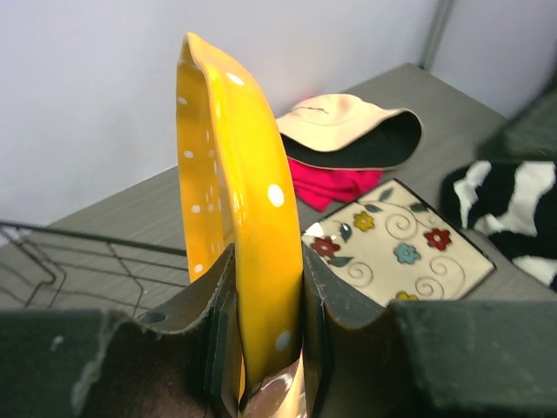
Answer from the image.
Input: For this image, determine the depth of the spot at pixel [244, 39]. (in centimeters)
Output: approx. 59.1 centimetres
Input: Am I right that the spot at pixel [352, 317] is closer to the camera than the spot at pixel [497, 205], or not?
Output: yes
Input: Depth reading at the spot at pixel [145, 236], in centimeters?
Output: approx. 58.5 centimetres
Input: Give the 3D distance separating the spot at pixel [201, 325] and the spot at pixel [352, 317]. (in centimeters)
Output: approx. 3.1 centimetres
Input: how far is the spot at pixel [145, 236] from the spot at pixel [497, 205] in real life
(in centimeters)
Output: approx. 58.2 centimetres
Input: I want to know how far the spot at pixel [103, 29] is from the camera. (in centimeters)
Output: approx. 46.1 centimetres
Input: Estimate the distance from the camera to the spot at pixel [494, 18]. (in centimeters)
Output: approx. 73.3 centimetres
